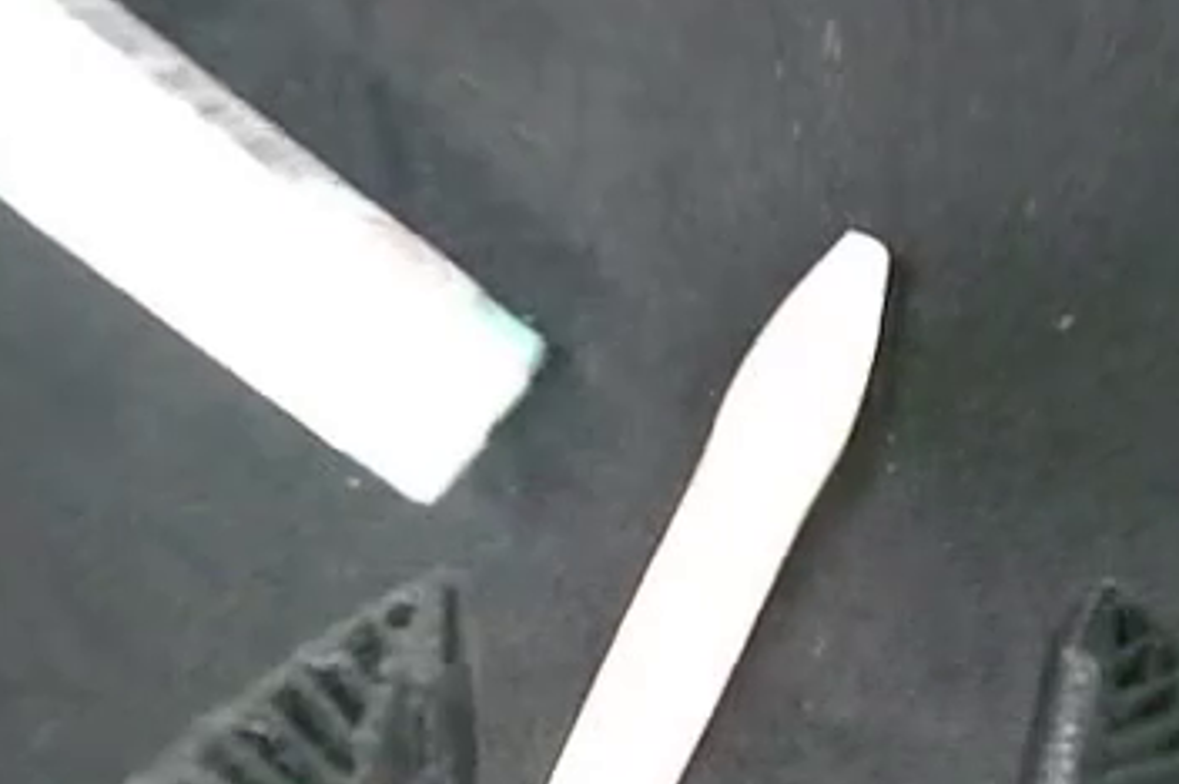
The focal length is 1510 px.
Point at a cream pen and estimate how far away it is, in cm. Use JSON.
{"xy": [668, 601], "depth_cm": 15.3}
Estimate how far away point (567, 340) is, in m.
0.153
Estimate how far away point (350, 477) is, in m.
0.158
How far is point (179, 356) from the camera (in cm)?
15.6
